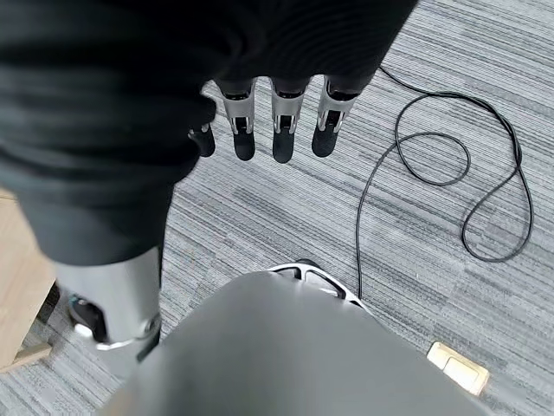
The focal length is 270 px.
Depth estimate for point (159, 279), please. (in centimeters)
The depth is 7.4 cm.
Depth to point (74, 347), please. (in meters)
Looks like 0.653 m.
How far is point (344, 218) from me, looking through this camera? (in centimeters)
57.0 cm, roughly.
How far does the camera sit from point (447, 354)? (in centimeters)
That's 49.4 cm.
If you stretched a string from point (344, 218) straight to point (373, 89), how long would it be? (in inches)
~11.3 in
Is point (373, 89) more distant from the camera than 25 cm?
yes
